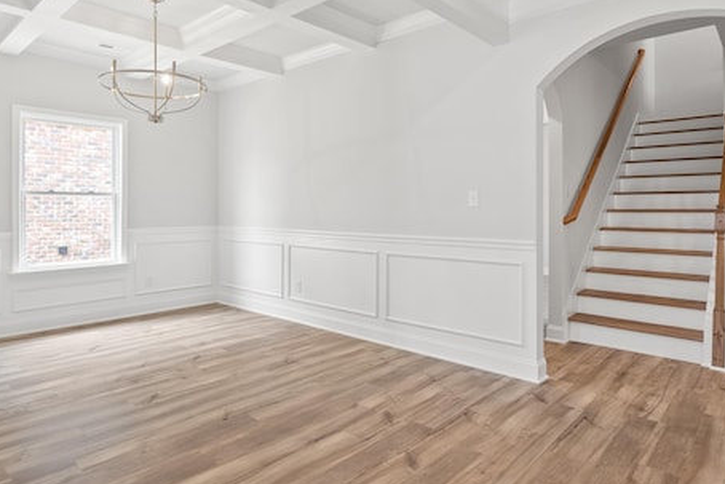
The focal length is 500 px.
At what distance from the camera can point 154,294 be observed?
5.60m

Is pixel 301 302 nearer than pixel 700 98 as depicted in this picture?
Yes

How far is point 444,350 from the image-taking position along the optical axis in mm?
3898

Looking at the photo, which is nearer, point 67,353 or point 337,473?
point 337,473

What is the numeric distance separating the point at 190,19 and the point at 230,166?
2.01 meters

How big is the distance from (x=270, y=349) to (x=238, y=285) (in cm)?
183

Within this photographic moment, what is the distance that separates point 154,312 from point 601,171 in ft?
16.8

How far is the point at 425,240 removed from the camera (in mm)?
4000

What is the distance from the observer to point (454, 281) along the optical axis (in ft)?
12.6

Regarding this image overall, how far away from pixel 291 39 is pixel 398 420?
3.40 metres

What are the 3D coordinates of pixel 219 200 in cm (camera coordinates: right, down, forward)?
(-175, -51, 608)

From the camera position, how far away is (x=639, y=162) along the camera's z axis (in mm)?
5963

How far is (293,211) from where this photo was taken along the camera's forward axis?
202 inches

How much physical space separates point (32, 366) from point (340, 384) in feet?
7.61

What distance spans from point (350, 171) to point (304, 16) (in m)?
1.40

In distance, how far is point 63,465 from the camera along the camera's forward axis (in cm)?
234

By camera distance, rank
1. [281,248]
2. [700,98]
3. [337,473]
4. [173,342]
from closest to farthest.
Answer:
[337,473]
[173,342]
[281,248]
[700,98]

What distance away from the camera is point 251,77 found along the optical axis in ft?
17.7

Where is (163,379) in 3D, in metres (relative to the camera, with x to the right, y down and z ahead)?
(-1.36, 0.94, 3.46)

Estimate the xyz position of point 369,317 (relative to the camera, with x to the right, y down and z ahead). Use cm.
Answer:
(6, 66, 446)

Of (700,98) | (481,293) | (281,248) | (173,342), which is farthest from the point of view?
(700,98)

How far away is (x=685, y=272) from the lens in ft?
14.4

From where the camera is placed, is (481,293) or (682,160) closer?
(481,293)
